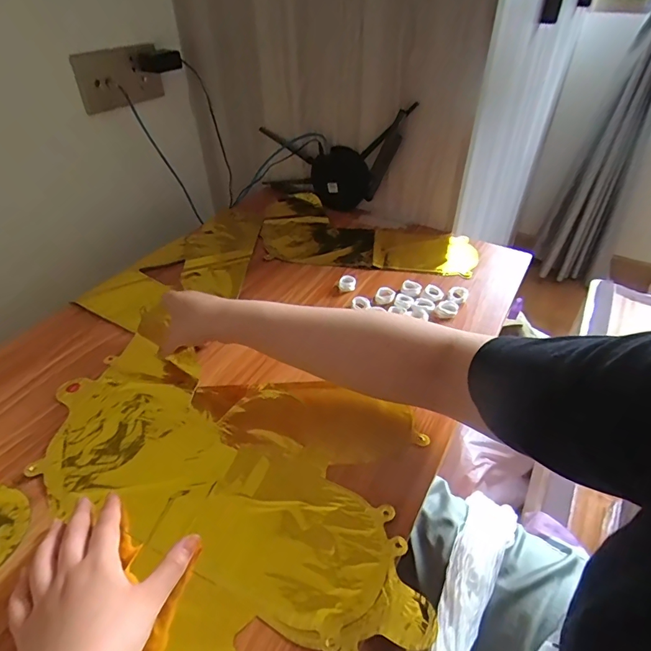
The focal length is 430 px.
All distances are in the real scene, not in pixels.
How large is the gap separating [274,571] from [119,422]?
23.9 centimetres

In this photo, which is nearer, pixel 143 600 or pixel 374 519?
pixel 143 600

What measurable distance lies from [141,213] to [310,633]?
801mm

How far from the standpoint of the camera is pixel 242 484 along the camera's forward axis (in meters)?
0.413

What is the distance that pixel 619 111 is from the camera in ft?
4.147

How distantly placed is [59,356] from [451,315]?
52.3 cm

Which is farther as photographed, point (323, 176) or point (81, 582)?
point (323, 176)

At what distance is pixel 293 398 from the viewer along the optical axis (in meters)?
0.486

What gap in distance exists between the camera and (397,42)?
65.8 cm

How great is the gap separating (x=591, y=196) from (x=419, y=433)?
1.667m

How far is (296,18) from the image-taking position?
69.1cm

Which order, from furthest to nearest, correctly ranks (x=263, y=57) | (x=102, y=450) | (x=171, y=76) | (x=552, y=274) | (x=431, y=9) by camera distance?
(x=552, y=274), (x=171, y=76), (x=263, y=57), (x=431, y=9), (x=102, y=450)

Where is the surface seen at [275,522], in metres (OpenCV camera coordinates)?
(-0.045, 0.178, 0.386)

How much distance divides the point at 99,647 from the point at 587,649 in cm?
33.5

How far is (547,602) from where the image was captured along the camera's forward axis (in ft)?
1.633

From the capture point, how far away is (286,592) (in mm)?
343

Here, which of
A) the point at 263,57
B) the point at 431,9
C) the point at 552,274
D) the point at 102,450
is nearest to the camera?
the point at 102,450

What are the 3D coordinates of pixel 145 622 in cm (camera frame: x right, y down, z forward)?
(-12.9, 21.2, 30.4)

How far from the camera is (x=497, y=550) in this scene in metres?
0.542

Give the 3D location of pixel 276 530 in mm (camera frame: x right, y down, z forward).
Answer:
(-44, 183, 381)

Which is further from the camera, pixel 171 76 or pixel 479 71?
pixel 171 76

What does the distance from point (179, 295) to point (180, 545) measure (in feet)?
0.870

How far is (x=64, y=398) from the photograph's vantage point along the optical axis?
49.5 cm
